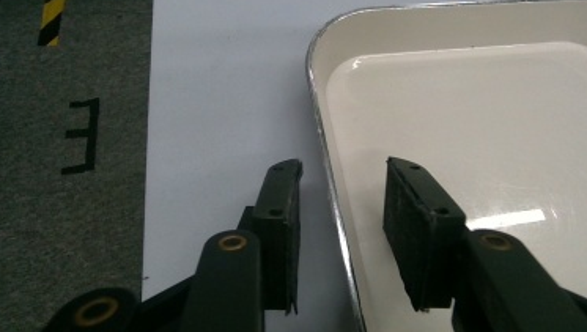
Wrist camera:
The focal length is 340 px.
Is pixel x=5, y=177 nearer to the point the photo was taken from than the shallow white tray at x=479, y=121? no
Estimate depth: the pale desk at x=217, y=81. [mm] 134mm
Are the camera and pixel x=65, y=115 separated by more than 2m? no
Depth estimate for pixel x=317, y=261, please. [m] 0.11m
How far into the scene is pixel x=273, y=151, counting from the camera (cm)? 12cm
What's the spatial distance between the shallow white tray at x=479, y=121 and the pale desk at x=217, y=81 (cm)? 10cm
